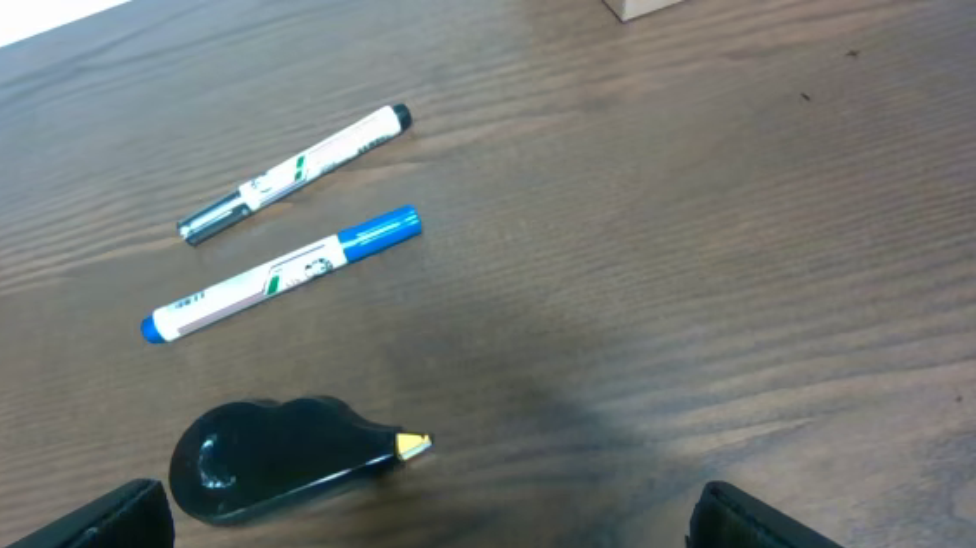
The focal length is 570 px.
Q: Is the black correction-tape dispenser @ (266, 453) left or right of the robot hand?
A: Left.
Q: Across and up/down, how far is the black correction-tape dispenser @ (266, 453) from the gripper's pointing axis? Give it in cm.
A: Left: 5.7 cm, down: 6.3 cm.
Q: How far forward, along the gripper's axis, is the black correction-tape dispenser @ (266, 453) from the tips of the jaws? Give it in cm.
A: Around 9.0 cm.
